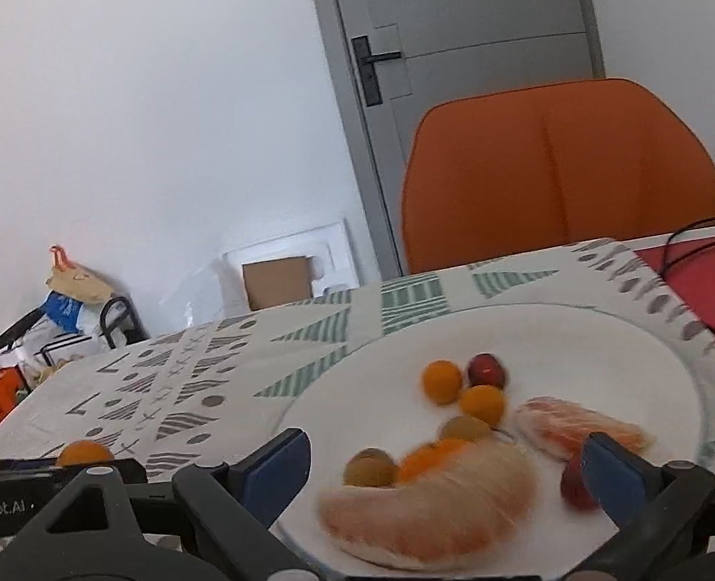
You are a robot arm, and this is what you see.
Q: From where this photo was taken, how far away is the spot at pixel (343, 174) in cm?
A: Estimated at 164.7 centimetres.
Q: i need the depth for the spot at pixel (614, 206)
Give it in cm.
A: 66.6 centimetres, roughly.
Q: which is deeper the spot at pixel (160, 286) or the spot at pixel (298, 455)
A: The spot at pixel (160, 286).
